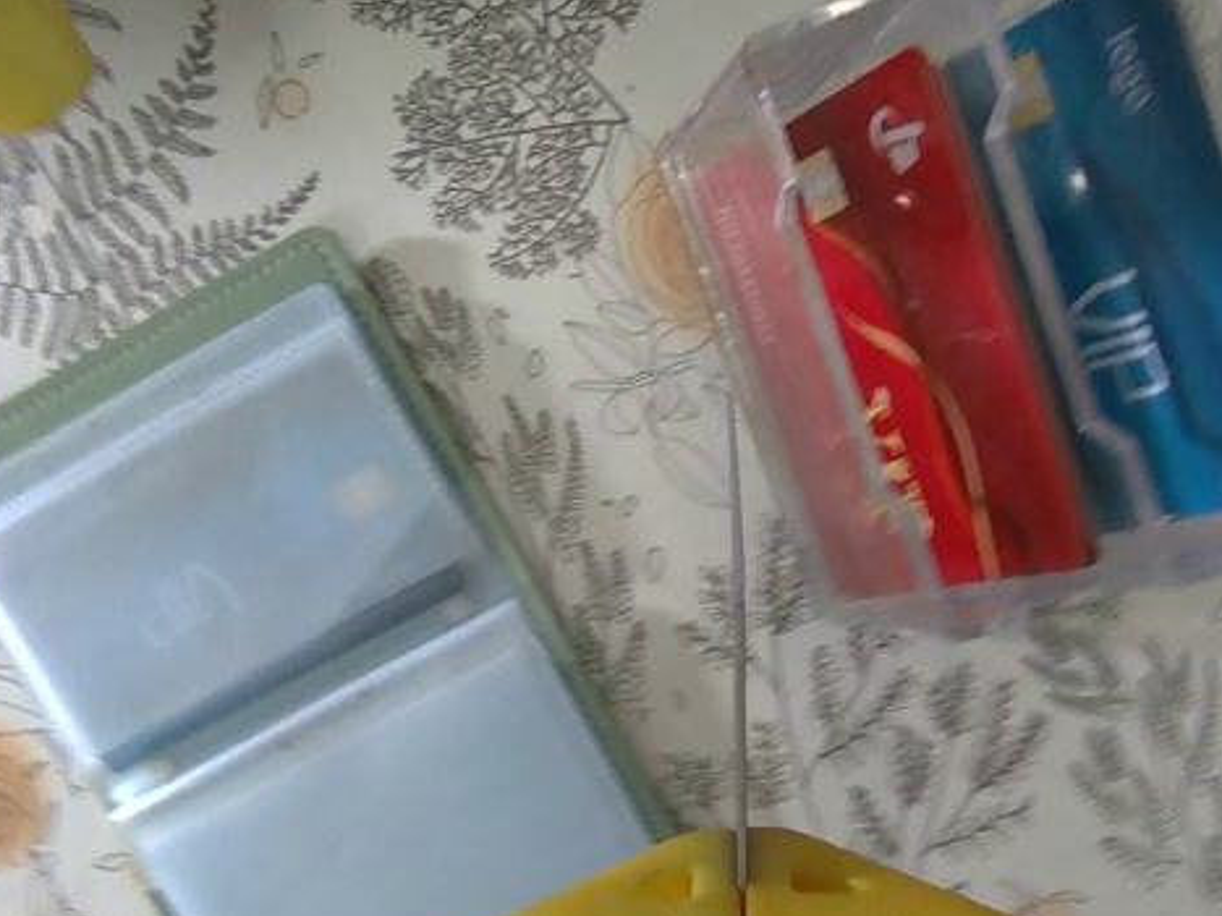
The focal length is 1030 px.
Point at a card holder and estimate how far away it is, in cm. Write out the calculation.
Pixel: (268, 608)
Edges: (85, 768), (500, 519)
Span in pixels = √((500 − 85)² + (768 − 519)²) = 484 px
Real span ≈ 10.0 cm
Depth = focal length × real span / span in pixels = 1030 × 10.0 / 484 = 21.3 cm
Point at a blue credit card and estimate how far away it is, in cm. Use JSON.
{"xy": [1113, 132], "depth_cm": 15.7}
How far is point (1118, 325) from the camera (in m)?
0.17
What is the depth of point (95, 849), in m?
0.22
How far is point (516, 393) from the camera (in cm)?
21.0
